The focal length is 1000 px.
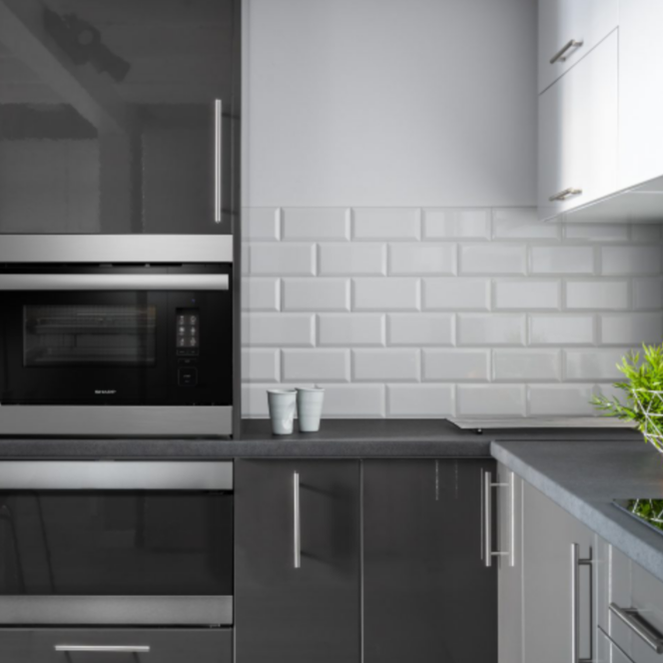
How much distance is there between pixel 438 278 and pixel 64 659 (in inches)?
62.2

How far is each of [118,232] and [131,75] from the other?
41cm

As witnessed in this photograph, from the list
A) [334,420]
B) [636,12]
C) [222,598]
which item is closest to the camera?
[636,12]

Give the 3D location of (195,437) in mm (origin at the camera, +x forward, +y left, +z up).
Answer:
(2632, 361, -282)

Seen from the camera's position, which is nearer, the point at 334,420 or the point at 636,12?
the point at 636,12

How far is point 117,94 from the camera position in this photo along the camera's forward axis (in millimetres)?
2636

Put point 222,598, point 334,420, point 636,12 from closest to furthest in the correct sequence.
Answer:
point 636,12 < point 222,598 < point 334,420

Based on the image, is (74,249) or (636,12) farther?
(74,249)

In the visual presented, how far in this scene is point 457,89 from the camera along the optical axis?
125 inches

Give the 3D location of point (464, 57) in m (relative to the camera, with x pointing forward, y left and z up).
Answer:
(3.19, -0.42, 0.87)

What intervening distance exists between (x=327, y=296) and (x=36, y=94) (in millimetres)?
1061

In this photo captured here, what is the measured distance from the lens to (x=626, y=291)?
125 inches

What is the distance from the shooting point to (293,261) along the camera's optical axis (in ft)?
10.4

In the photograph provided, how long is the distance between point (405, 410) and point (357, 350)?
244 mm

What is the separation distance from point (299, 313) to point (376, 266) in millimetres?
289

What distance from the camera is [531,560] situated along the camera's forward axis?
2237 mm

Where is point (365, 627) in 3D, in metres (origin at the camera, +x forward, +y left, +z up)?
(2.58, -0.09, -0.77)

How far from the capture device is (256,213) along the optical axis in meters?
3.17

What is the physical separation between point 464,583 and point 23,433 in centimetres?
123

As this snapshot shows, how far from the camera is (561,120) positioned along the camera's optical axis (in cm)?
281

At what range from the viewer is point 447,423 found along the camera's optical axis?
301 cm

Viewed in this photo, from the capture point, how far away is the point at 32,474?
260 cm
